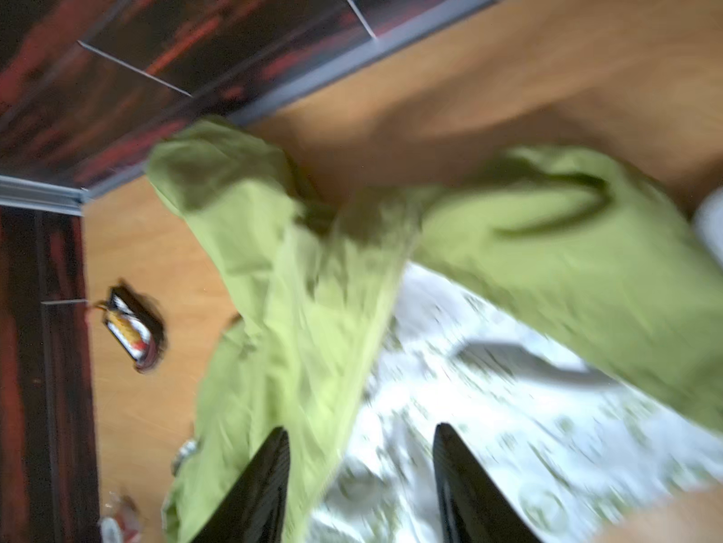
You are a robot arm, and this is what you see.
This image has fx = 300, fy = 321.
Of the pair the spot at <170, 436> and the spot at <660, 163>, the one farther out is the spot at <170, 436>.
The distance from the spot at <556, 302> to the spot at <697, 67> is 17.2 cm.
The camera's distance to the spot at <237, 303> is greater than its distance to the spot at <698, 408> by 9.5 cm.
